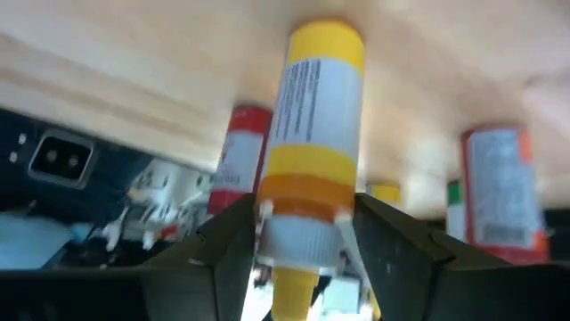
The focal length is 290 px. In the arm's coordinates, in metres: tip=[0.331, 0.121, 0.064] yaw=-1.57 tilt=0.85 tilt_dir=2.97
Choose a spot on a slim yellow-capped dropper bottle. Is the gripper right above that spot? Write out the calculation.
Slim yellow-capped dropper bottle: at (313, 142)
Spot straight below the gripper: (334, 56)
Error right in the picture ≈ -0.004 m
Error up in the picture ≈ 0.019 m (measured parallel to the ground, though from here the point appears below the landing spot)
Picture right, in the arm's axes = (cos(yaw), sin(yaw)) = (cos(-1.57), sin(-1.57)) = (0.001, -1.000)
Picture up, in the arm's axes = (-sin(yaw), cos(yaw)) = (1.000, 0.001)
Move = error right · picture right + error up · picture up = -0.004 · (0.001, -1.000) + 0.019 · (1.000, 0.001) = (0.019, 0.004) m
Goal = tip + move = (0.331, 0.121) + (0.019, 0.004) = (0.350, 0.125) m
Length of the move = √(0.019² + 0.004²) = 0.019 m
Lined up (within 0.02 m)? 0.019 < 0.02, so yes
